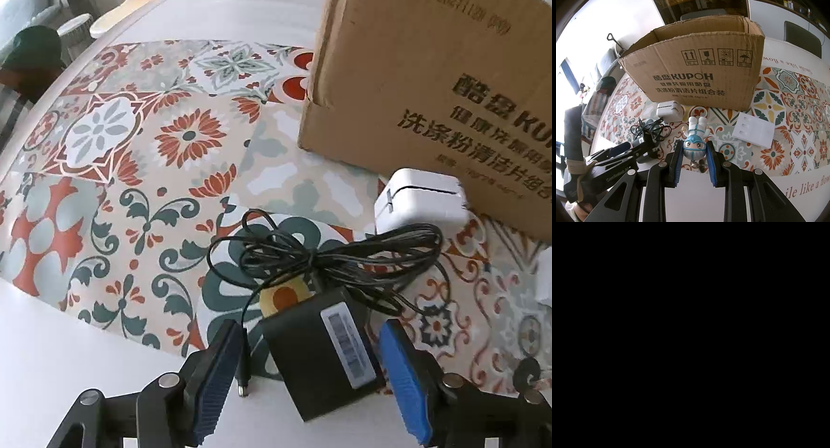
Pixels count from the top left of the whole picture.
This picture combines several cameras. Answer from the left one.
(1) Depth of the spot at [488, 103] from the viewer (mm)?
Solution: 102mm
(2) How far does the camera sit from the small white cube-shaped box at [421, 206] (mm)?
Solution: 127mm
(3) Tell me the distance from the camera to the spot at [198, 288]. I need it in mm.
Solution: 151mm
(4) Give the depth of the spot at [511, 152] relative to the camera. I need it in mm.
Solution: 118mm
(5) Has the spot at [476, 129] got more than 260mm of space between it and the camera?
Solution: No
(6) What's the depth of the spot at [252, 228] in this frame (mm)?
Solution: 167mm
